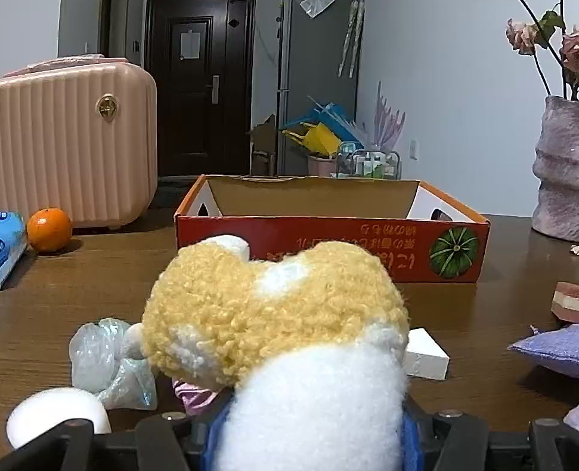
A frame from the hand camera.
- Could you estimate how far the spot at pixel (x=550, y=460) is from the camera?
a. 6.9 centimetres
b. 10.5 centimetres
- a
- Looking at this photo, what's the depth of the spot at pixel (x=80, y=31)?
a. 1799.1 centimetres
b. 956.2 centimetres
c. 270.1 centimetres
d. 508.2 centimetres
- c
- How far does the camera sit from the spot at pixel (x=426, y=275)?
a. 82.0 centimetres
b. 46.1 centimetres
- b
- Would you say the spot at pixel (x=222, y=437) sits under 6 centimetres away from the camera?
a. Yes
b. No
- b
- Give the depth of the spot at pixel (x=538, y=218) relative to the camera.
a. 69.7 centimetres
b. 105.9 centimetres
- a
